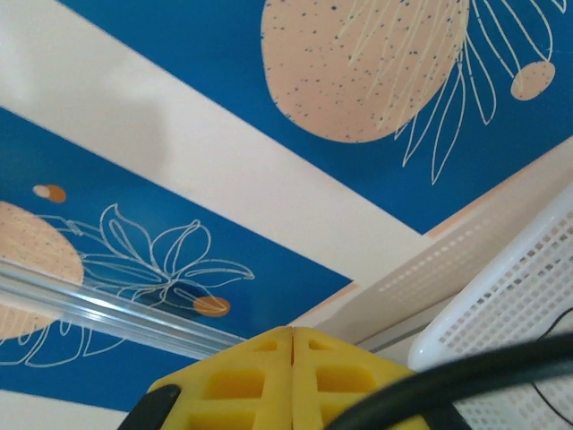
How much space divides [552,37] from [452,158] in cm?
12.6

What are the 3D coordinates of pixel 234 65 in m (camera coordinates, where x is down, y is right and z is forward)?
(-0.127, -0.045, 0.299)

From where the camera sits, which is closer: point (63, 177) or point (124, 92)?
point (124, 92)

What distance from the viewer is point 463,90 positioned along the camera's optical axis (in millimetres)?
314

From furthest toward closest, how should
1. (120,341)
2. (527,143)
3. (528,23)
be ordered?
(120,341) > (527,143) > (528,23)

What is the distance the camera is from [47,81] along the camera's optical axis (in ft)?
1.008

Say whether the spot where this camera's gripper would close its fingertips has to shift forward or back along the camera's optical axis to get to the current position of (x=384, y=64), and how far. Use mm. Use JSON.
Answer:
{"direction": "forward", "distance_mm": 204}

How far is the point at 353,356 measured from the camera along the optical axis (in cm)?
7.3

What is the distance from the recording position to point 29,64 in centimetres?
29.7

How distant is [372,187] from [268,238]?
0.146 metres

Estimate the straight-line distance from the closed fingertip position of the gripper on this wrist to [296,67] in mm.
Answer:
262

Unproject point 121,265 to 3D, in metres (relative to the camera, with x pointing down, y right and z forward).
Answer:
(0.071, -0.231, 0.489)

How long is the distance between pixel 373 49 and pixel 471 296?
0.922ft

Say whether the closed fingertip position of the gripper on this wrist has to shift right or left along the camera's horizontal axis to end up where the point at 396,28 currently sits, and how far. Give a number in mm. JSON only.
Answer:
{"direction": "right", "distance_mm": 85}

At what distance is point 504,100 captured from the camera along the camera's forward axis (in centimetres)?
32.2

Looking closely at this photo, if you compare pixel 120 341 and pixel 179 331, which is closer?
pixel 120 341

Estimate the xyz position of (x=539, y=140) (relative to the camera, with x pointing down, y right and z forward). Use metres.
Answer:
(-0.075, 0.254, 0.351)

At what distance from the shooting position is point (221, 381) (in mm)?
70

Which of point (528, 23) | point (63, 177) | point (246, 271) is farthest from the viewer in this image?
point (246, 271)

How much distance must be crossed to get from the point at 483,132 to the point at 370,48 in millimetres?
148

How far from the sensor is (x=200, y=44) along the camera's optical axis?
0.287 metres

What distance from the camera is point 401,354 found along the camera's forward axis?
0.567m

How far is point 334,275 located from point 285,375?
452 mm

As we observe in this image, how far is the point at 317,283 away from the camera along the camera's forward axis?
523mm

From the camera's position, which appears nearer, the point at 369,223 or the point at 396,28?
the point at 396,28

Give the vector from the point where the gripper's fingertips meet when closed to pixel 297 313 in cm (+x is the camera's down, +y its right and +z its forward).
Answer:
(13.0, 1.6, 49.0)

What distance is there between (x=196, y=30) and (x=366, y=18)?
13.5 cm
